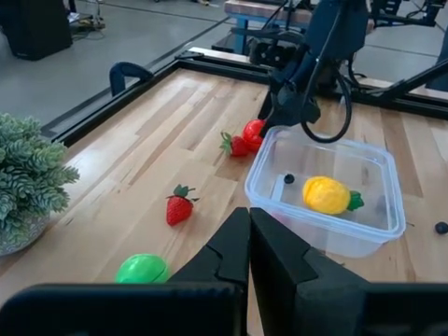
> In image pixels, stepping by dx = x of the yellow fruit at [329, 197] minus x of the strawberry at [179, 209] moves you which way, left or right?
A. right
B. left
A
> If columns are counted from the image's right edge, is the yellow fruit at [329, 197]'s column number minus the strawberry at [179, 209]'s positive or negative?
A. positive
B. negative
B
